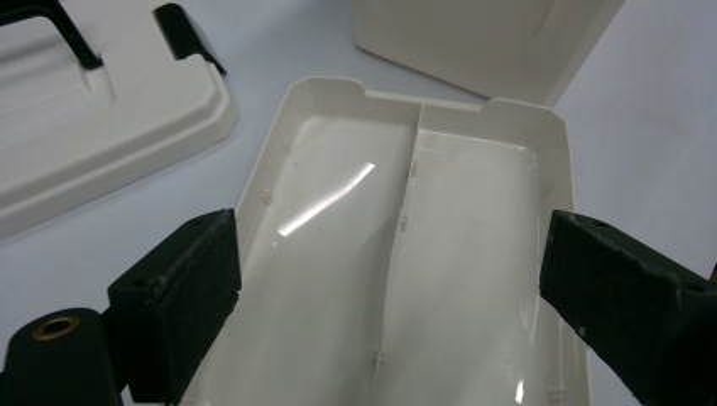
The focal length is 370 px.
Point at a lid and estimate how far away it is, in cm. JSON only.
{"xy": [506, 46], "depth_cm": 21.3}
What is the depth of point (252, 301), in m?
0.192
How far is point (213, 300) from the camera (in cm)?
8.2
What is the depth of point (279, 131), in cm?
22.1
